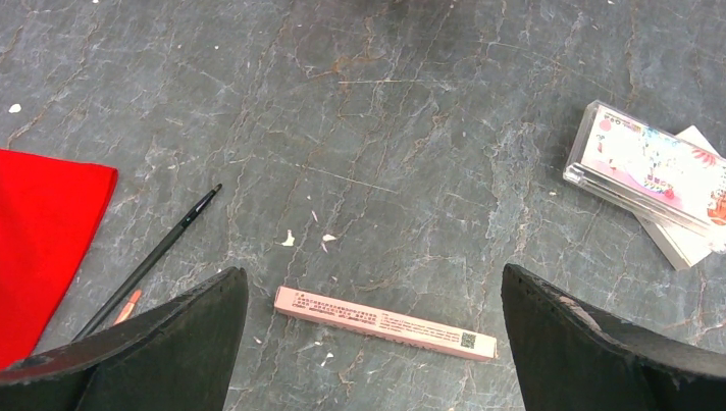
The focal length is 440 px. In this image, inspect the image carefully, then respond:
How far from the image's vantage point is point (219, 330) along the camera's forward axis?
12.1 cm

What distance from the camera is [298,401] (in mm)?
250

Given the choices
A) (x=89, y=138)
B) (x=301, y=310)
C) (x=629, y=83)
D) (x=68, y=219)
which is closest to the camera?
(x=301, y=310)

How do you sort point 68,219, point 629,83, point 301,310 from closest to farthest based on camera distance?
1. point 301,310
2. point 68,219
3. point 629,83

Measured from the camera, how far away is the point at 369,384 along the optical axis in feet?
0.838

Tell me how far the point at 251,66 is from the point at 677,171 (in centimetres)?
30.1

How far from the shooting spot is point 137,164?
29.3 centimetres

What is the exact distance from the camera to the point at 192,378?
0.104 meters

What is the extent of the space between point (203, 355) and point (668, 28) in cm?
43.2

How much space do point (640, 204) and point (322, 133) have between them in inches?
8.54

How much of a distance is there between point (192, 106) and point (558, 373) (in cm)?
28.7

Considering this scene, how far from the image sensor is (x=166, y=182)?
29.0cm

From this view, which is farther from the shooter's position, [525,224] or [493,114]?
[493,114]

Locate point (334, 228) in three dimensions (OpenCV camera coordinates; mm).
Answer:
(-18, 15, 287)

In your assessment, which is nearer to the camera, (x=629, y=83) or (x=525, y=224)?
(x=525, y=224)

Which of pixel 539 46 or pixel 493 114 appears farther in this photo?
pixel 539 46

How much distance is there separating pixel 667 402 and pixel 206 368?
0.327 ft

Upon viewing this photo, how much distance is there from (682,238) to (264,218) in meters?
0.275

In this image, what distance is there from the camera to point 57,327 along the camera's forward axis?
25.6 centimetres

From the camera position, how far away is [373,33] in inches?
13.42

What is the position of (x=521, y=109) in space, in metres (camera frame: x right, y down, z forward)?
(0.118, -0.071, 0.326)

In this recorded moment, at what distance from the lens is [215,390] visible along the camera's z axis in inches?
4.67

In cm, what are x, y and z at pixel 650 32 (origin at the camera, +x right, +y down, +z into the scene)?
(23.9, -14.4, 36.0)
